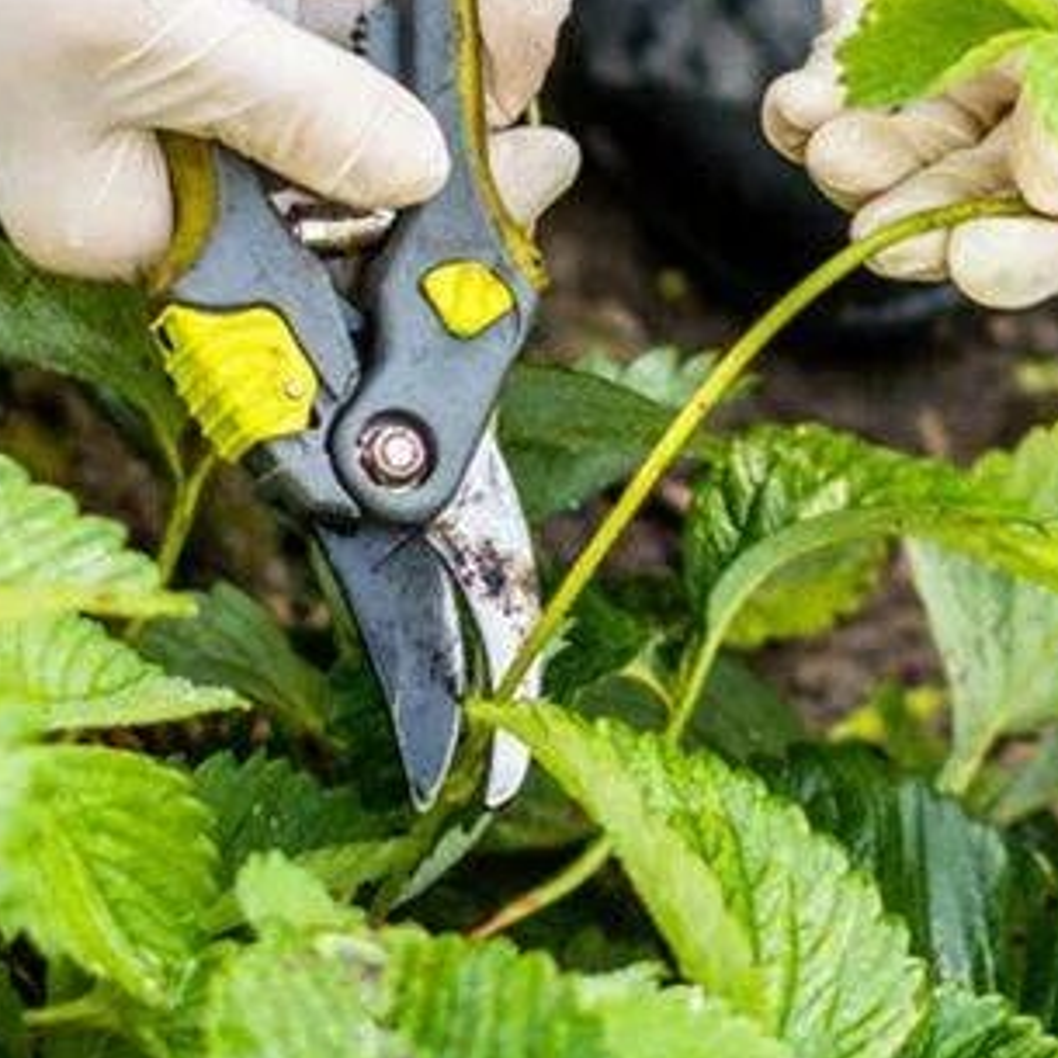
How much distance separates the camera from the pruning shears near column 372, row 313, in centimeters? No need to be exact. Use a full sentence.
From the lens, the pruning shears near column 372, row 313 is about 89cm away.
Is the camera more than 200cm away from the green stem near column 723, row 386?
No.
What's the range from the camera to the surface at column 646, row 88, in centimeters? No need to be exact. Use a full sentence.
The range from the camera to the surface at column 646, row 88 is 119cm.
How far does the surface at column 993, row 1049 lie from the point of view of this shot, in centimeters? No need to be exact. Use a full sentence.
From where the picture was taken, the surface at column 993, row 1049 is about 79cm away.
